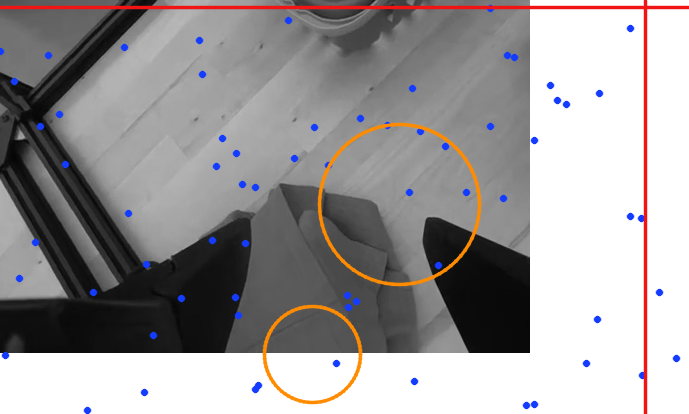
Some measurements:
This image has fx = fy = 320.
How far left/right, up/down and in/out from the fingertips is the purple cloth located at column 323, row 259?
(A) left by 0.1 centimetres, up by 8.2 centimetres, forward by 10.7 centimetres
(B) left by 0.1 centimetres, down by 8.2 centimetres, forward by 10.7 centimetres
(B) left by 0.1 centimetres, down by 8.2 centimetres, forward by 10.7 centimetres
